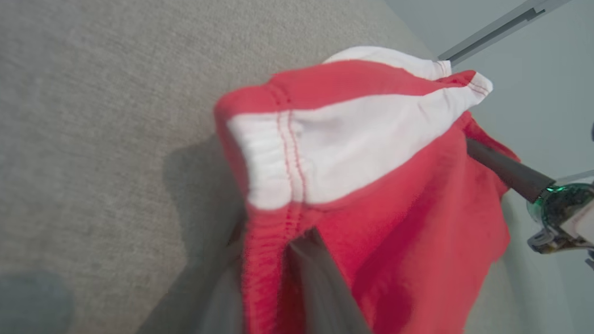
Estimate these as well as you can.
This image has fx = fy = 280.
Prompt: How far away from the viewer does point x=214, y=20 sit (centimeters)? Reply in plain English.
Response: The depth of point x=214, y=20 is 12.3 centimeters.

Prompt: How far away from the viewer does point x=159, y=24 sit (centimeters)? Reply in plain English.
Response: The depth of point x=159, y=24 is 10.3 centimeters.

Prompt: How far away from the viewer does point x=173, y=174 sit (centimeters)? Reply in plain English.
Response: The depth of point x=173, y=174 is 8.8 centimeters.

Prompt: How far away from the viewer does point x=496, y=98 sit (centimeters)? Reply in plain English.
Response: The depth of point x=496, y=98 is 90.1 centimeters.

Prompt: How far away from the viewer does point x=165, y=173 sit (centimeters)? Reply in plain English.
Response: The depth of point x=165, y=173 is 8.7 centimeters.

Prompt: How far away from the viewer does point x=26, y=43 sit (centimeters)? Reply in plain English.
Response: The depth of point x=26, y=43 is 7.0 centimeters.

